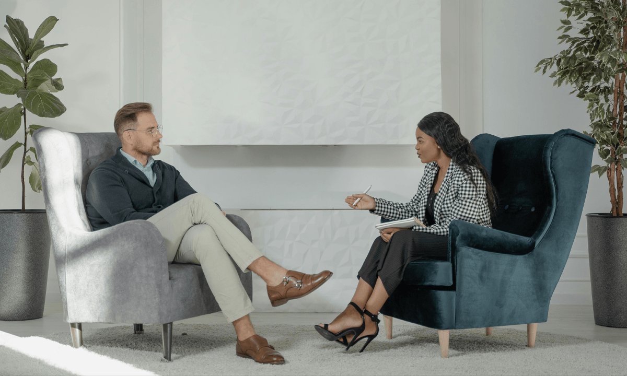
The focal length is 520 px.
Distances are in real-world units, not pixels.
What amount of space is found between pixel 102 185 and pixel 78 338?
677 mm

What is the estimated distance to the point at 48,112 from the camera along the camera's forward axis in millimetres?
2980

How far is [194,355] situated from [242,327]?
0.28m

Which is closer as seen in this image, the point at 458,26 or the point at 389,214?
the point at 389,214

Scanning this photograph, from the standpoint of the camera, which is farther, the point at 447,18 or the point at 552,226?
the point at 447,18

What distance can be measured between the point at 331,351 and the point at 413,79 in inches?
72.2

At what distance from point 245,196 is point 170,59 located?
3.44 feet

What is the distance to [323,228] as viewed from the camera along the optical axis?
3.35 meters

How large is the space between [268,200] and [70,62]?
1.68 m

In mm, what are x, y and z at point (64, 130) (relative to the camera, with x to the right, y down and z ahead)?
(-1750, -406, 3662)

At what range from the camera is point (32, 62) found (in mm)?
3404

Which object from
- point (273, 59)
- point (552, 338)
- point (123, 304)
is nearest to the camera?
point (123, 304)

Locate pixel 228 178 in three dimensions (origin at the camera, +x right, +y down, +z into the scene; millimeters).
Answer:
(-607, -69, 3701)

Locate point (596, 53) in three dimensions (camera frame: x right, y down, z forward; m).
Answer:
(1.59, -0.76, 2.94)

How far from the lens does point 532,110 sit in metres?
3.64

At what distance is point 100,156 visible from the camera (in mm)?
2463

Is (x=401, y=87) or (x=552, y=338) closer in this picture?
(x=552, y=338)

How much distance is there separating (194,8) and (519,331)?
267 cm

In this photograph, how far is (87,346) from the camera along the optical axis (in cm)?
231

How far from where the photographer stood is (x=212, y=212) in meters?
2.22

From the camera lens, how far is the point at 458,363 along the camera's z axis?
6.83ft

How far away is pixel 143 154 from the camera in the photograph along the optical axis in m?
2.47

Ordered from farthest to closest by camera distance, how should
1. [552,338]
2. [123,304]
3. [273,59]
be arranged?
[273,59] > [552,338] > [123,304]
